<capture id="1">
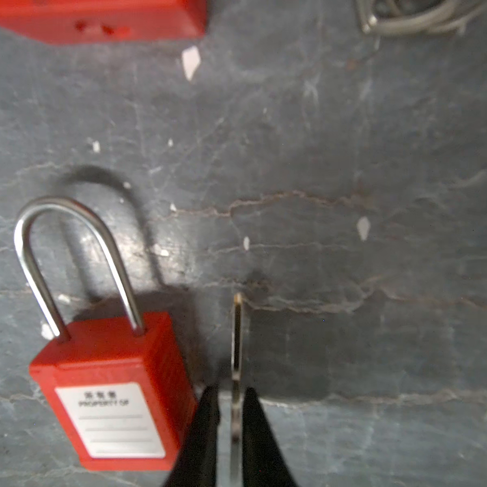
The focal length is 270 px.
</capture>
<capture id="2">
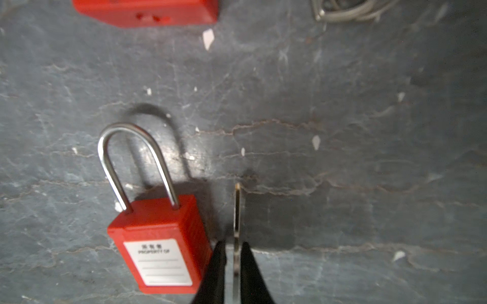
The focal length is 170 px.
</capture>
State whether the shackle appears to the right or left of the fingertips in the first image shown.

left

